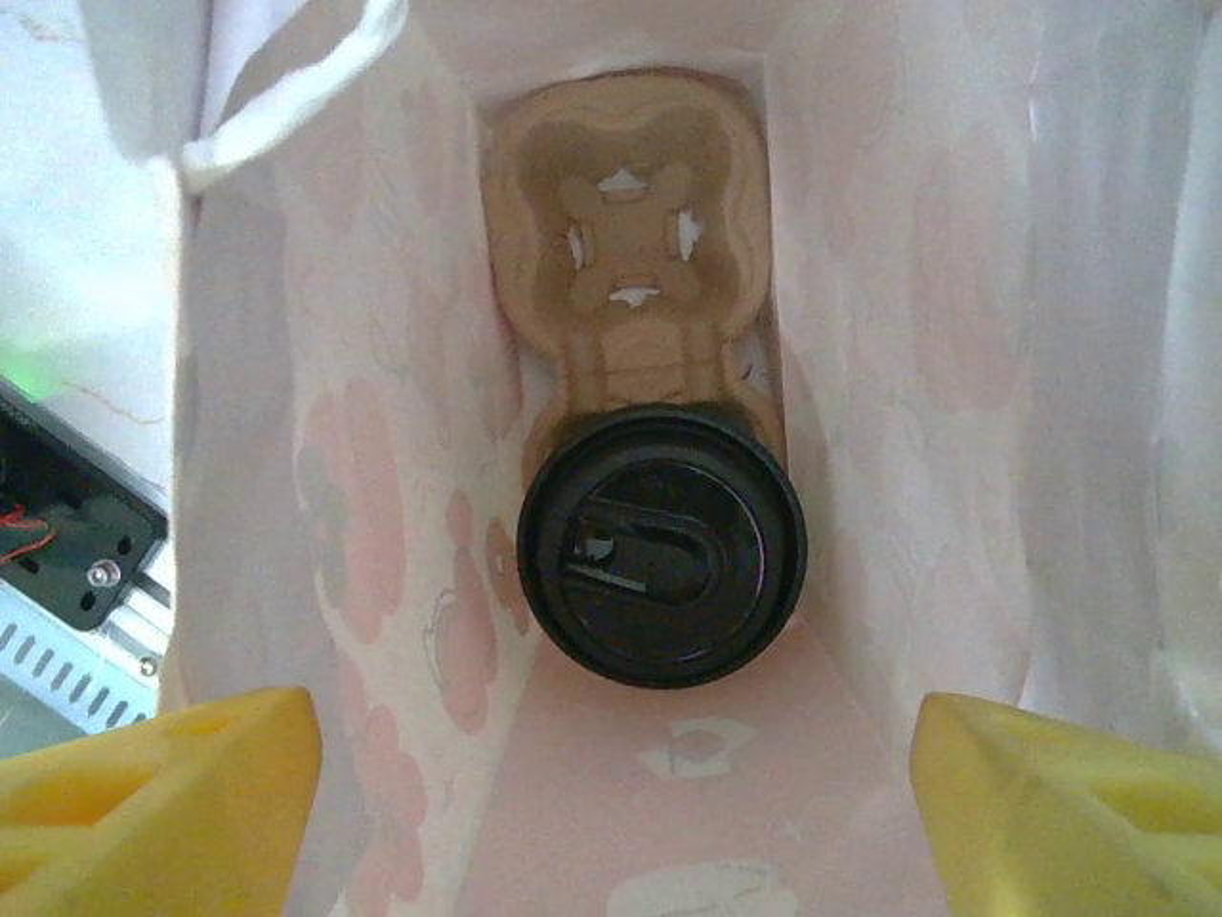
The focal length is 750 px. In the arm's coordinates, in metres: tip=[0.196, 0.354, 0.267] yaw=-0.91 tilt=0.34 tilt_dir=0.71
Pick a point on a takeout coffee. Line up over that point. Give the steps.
Takeout coffee: at (663, 545)
Spot straight below the gripper: (624, 520)
Error right in the picture ≈ 0.011 m
Error up in the picture ≈ -0.007 m
Picture right, in the arm's axes = (cos(yaw), sin(yaw)) = (cos(-0.91), sin(-0.91)) = (0.614, -0.790)
Picture up, in the arm's axes = (-sin(yaw), cos(yaw)) = (0.790, 0.614)
Move = error right × picture right + error up × picture up = 0.011 × (0.614, -0.790) + (-0.007) × (0.790, 0.614) = (0.001, -0.013) m
Target = tip + move = (0.196, 0.354) + (0.001, -0.013) = (0.197, 0.341) m
Length of the move = √(0.001² + (-0.013)²) = 0.013 m
Lined up already (within 0.02 m)? 0.013 < 0.02, so yes
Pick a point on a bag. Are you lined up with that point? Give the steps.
Bag: at (392, 497)
Spot straight below the gripper: (624, 520)
Error right in the picture ≈ -0.051 m
Error up in the picture ≈ 0.016 m
Picture right, in the arm's axes = (cos(yaw), sin(yaw)) = (cos(-0.91), sin(-0.91)) = (0.614, -0.790)
Picture up, in the arm's axes = (-sin(yaw), cos(yaw)) = (0.790, 0.614)
Move = error right × picture right + error up × picture up = -0.051 × (0.614, -0.790) + 0.016 × (0.790, 0.614) = (-0.019, 0.050) m
Target = tip + move = (0.196, 0.354) + (-0.019, 0.050) = (0.177, 0.404) m
Length of the move = √((-0.019)² + 0.050²) = 0.053 m
Lined up (within 0.02 m)? 0.053 ≥ 0.02, so no
